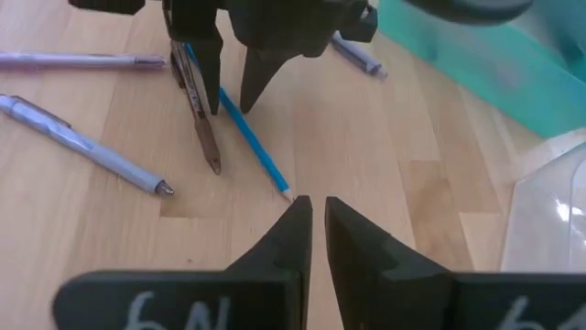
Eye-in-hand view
| gripper-frame in-plane end effector move to the blue-grey pen at (23, 111) | Left: 19.1 cm / up: 1.9 cm |
| the blue-grey pen at (23, 111) along-axis offset from the fingertips | 10.2 cm |
